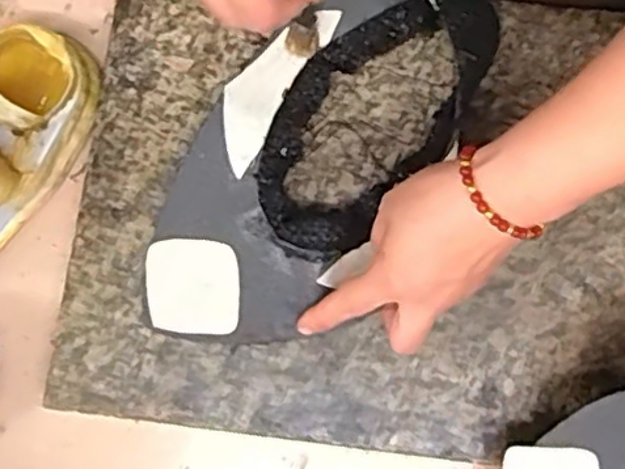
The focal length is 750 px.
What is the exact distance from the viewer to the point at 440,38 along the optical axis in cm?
49.3

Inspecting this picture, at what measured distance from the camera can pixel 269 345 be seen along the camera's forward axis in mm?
485

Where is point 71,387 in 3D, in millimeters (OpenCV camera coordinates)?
(-149, 92, 488)

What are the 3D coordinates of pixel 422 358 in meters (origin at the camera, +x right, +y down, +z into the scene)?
(0.069, 0.075, 0.481)

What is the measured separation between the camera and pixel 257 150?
1.603 ft

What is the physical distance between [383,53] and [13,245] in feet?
0.919

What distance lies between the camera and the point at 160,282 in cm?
48.5

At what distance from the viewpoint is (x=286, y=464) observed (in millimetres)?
505

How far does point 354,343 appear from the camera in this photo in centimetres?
48.5

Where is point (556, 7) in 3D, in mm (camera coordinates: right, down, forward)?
(167, -156, 493)

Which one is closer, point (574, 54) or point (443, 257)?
point (443, 257)

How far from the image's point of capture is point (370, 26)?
1.598ft

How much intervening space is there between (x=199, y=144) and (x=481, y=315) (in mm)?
209

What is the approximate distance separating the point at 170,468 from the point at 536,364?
0.240m

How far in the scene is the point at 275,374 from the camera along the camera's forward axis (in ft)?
1.591

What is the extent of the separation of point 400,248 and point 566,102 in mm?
117

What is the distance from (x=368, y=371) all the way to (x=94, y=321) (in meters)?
0.176

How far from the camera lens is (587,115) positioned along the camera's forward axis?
340 millimetres

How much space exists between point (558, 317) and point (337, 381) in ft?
0.475

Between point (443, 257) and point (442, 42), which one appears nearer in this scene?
point (443, 257)

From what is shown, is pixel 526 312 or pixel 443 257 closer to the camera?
pixel 443 257
